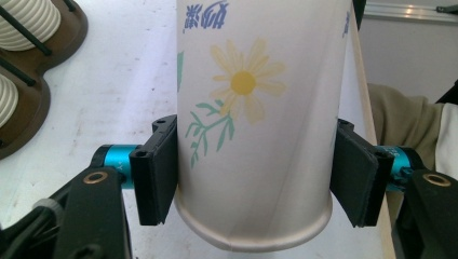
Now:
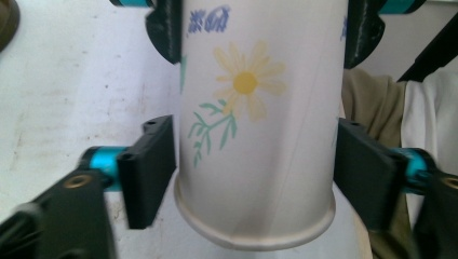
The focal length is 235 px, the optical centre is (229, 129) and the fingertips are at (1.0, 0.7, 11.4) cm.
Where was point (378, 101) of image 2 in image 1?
[411, 121]
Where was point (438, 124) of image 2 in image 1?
out of view
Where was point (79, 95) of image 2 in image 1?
[129, 95]
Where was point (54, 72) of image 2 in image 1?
[111, 75]
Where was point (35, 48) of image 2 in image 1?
[97, 54]
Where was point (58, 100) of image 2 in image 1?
[112, 99]
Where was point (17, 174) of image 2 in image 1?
[75, 159]
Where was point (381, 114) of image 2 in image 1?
[414, 134]
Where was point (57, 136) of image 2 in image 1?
[109, 129]
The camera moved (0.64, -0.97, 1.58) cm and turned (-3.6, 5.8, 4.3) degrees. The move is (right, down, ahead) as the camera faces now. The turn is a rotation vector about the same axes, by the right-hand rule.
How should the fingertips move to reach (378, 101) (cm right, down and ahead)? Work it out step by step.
Same point in image 1: (411, 121)
Lens distortion: small
Corrected for the turn = (411, 121) rotated by (3.6, -5.8, -4.3) degrees = (375, 95)
Parallax in y = 95 - 101 = -6 px, too small to triangulate
Depth by eye ≈ 29.7 cm
Right of the camera ≈ 19.1 cm
Down from the camera ≈ -3.5 cm
From the fingertips = (right, down, depth) - fingertips = (19.1, -3.5, 29.7) - (1.0, 0.7, 11.4) = (18.1, -4.2, 18.3) cm
Between the fingers? no
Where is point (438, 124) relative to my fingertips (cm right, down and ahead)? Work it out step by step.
Same point in image 1: out of view, so can't triangulate
Depth by eye ≈ 25.8 cm
Right of the camera ≈ 23.2 cm
Down from the camera ≈ -0.6 cm
From the fingertips = (right, down, depth) - fingertips = (23.2, -0.6, 25.8) - (1.0, 0.7, 11.4) = (22.2, -1.3, 14.4) cm
Between the fingers? no
